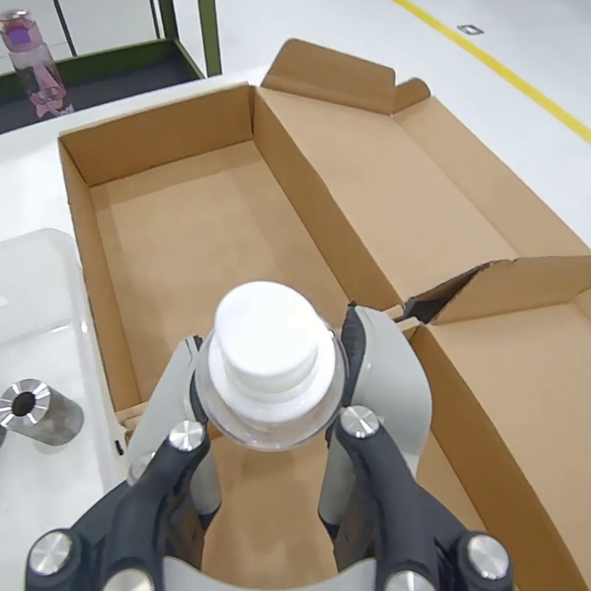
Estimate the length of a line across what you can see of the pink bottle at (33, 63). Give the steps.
Real size ≈ 7.5 cm
Edge pixels: (15, 71), (52, 56)
Apparent size = √((52 - 15)² + (71 - 56)²) = 40 px
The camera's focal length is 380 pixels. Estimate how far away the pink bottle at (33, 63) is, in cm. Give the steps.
Depth = focal length · real size / apparent size = 380 · 7.5 / 40 = 71.2 cm
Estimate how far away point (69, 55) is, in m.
1.550
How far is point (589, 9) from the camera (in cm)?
215.3
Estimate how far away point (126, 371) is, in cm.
29.9
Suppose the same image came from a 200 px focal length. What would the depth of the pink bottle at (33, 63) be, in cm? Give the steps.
Depth = focal length · real size / apparent size = 200 · 7.5 / 40 = 37.5 cm
